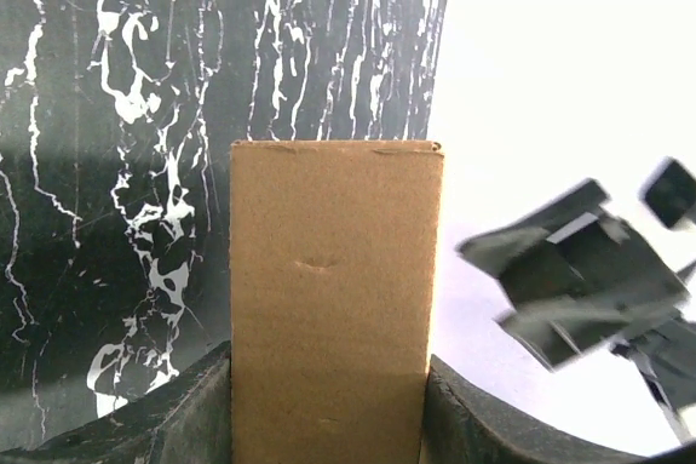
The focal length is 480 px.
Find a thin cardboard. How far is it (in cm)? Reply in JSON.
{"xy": [334, 218], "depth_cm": 10.9}
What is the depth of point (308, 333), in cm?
11.6
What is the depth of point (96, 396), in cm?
19.9
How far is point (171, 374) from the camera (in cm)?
24.1
